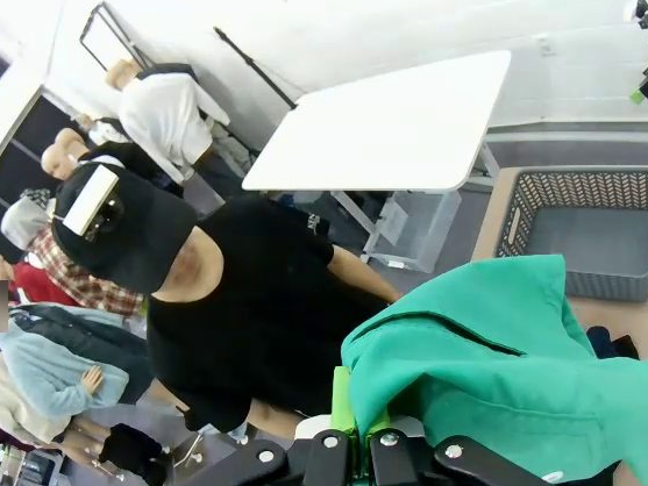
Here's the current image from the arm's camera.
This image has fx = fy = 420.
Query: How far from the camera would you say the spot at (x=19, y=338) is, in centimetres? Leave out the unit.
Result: 148.1
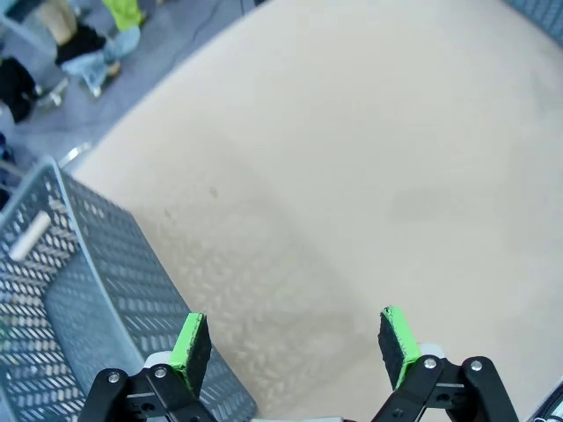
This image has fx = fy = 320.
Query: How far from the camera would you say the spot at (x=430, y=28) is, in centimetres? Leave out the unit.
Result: 32.9
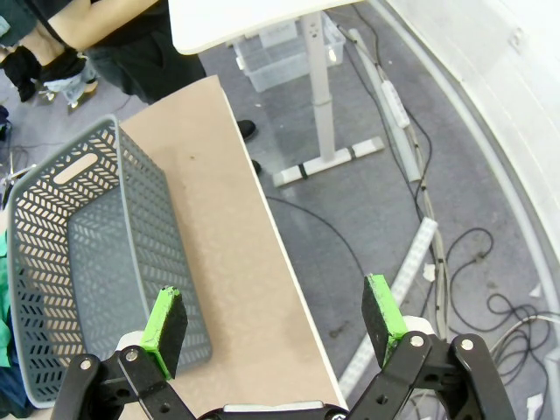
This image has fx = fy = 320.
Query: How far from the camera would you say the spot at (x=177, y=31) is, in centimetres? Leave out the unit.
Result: 54.4
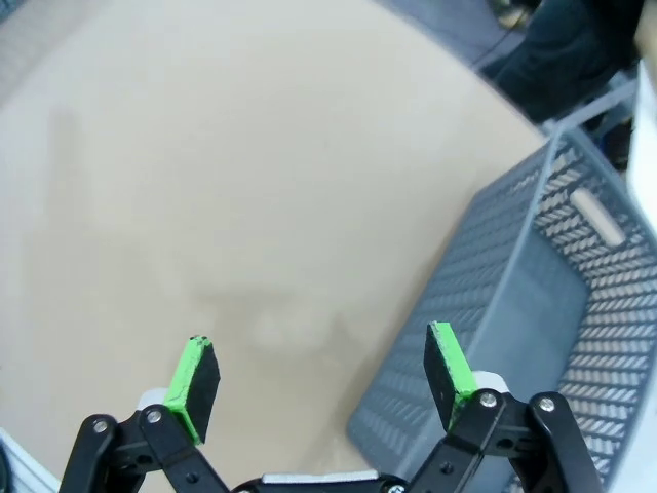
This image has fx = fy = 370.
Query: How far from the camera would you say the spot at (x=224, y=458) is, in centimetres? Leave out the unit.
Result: 25.9
